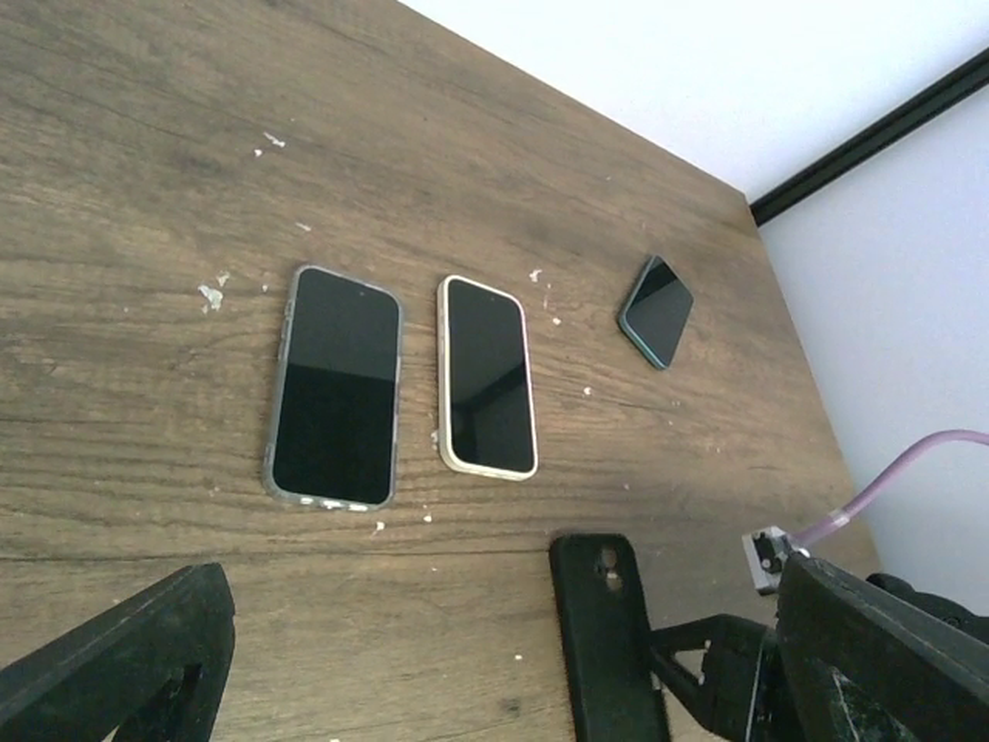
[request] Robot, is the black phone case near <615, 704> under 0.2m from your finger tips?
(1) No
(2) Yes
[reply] 1
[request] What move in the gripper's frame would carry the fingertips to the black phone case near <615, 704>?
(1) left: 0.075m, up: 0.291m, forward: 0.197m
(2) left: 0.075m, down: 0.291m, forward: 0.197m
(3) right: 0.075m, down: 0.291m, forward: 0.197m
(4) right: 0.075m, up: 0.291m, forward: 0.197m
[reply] 3
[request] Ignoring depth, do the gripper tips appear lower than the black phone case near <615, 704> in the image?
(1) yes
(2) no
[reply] 2
